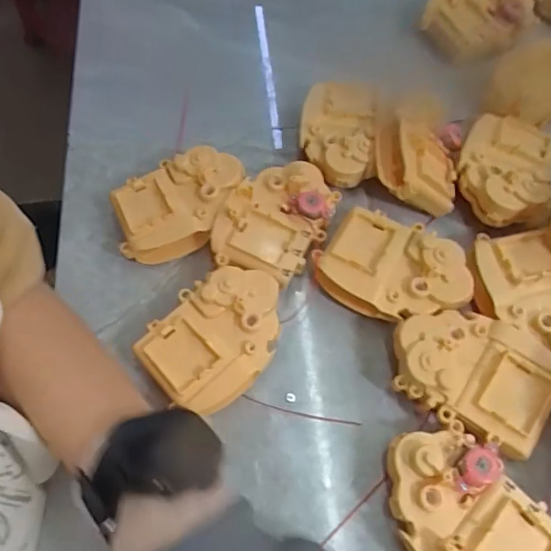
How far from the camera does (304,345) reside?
34.1 centimetres

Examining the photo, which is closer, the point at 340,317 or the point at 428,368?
the point at 428,368

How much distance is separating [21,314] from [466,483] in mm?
261

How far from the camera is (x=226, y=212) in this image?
0.345 metres

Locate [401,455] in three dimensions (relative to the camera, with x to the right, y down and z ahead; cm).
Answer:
(7.3, 10.4, 28.1)

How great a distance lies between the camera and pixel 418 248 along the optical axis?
33.8 centimetres

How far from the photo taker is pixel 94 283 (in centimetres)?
36.6

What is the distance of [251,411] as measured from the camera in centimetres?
31.8

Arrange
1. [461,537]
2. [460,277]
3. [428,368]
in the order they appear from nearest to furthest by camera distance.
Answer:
[461,537] → [428,368] → [460,277]

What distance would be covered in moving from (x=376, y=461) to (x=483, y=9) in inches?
16.58

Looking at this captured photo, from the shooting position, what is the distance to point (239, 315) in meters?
0.317

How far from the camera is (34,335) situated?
0.843ft

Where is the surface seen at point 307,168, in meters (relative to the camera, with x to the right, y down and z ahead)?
(0.024, -0.080, 0.366)

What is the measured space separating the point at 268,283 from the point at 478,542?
0.188 meters

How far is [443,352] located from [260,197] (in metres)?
0.167

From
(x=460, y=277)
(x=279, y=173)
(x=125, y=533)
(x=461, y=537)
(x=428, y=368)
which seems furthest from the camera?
(x=279, y=173)

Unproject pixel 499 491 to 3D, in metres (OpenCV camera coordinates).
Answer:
(0.125, 0.121, 0.273)

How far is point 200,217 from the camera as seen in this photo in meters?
0.350

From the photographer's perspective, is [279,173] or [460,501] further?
[279,173]

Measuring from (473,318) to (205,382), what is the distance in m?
0.178

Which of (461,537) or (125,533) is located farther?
(461,537)

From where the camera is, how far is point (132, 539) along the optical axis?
20.0 cm

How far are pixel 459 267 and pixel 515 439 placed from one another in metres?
0.111
